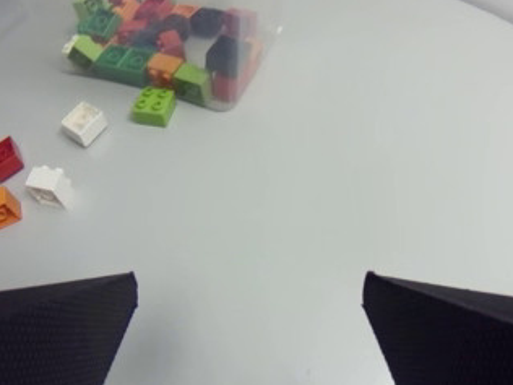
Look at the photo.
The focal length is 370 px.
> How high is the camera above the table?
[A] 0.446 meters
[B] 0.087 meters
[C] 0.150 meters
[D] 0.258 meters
D
